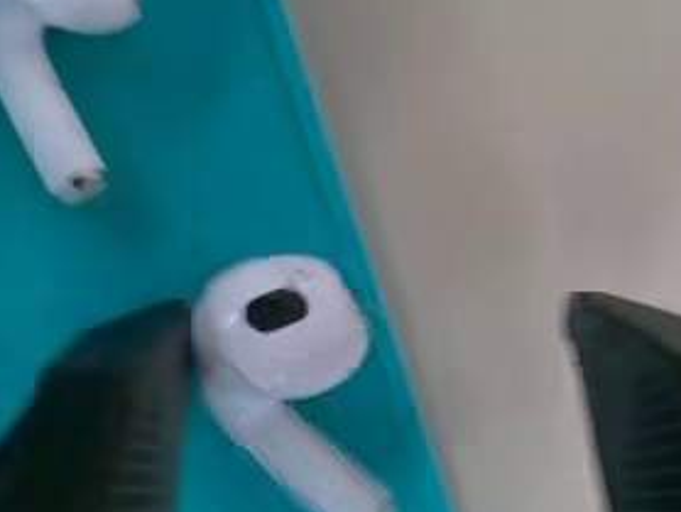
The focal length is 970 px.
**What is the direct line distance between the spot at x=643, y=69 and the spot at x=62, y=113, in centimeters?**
7.4 cm

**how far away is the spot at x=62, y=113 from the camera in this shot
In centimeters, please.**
10.8 cm

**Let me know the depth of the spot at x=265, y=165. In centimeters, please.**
11.4 cm

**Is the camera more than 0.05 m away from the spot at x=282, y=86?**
yes

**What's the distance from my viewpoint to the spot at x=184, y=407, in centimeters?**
9.1 cm

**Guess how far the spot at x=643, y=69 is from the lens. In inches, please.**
5.0 in

